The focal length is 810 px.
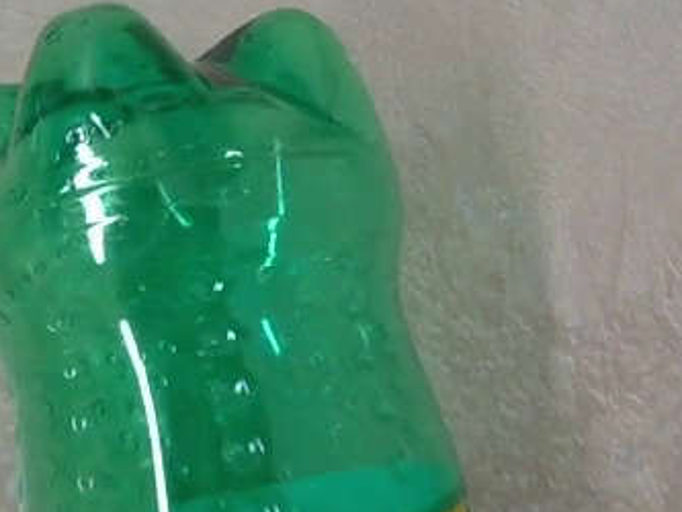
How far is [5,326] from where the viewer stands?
10.0 cm

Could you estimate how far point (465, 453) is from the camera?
0.149 metres

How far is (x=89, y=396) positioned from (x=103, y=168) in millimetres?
26

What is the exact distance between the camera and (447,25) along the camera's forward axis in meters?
0.160

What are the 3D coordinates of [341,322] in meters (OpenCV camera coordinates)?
(0.000, 0.009, 0.102)

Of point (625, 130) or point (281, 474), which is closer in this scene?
point (281, 474)

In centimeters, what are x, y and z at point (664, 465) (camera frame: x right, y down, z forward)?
(6.4, 4.1, 15.3)

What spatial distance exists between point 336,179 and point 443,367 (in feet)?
0.188

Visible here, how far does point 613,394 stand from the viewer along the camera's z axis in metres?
0.154

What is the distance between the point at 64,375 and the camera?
9.5 cm

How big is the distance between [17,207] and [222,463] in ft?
0.129

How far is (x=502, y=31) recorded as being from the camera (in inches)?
6.36

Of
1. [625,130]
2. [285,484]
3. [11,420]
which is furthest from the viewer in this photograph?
[625,130]

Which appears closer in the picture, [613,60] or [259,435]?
[259,435]

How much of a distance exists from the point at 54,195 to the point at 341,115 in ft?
0.128

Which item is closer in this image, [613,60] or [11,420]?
[11,420]

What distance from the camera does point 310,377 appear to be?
3.83 inches

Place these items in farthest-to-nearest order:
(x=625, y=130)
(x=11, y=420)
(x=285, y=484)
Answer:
(x=625, y=130) → (x=11, y=420) → (x=285, y=484)

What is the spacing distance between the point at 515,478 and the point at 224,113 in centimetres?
9.1

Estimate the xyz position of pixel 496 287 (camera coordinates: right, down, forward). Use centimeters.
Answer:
(3.0, 0.6, 15.4)

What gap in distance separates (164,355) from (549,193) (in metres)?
0.092

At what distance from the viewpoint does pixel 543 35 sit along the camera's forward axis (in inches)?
6.39

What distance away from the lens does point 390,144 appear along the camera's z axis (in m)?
0.156
